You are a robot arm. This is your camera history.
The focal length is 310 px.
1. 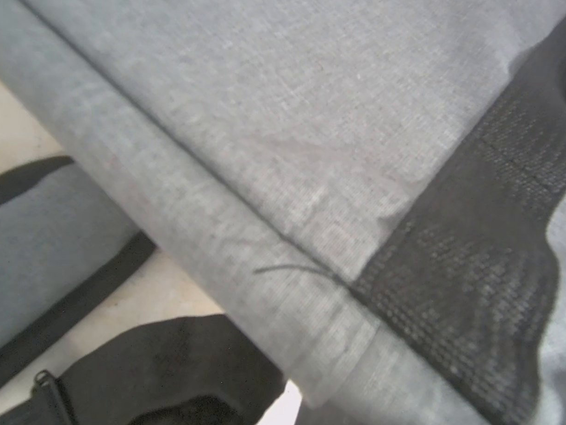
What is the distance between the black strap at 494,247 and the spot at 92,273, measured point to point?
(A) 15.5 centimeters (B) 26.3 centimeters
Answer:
A
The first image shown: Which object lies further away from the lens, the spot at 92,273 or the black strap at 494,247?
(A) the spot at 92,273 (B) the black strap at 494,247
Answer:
A
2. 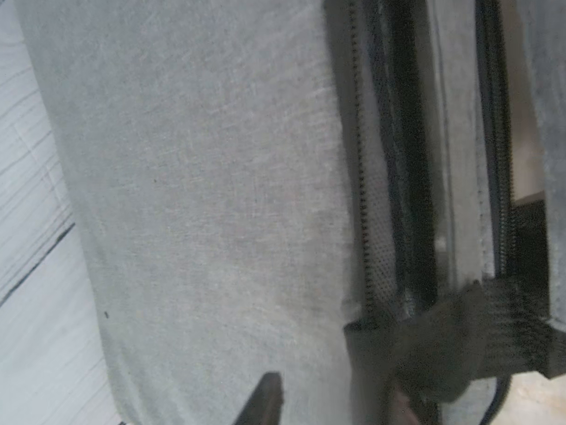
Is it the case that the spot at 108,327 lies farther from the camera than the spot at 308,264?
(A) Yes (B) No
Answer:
A
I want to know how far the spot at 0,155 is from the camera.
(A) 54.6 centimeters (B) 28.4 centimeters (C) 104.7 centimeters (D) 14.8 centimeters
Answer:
B
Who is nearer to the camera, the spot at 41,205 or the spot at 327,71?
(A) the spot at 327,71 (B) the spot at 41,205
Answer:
A
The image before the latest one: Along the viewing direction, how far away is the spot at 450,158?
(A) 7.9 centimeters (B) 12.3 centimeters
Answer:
A
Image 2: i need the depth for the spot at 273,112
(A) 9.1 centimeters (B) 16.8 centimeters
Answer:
A
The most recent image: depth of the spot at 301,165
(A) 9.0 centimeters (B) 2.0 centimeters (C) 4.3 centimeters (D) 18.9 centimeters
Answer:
A
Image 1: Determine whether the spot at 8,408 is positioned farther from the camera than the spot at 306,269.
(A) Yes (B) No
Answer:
A
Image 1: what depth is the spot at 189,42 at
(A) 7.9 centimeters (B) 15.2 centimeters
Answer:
A
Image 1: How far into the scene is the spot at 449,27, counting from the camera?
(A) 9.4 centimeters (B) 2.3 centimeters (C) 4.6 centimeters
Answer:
A
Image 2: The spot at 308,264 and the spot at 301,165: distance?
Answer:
3.1 centimeters
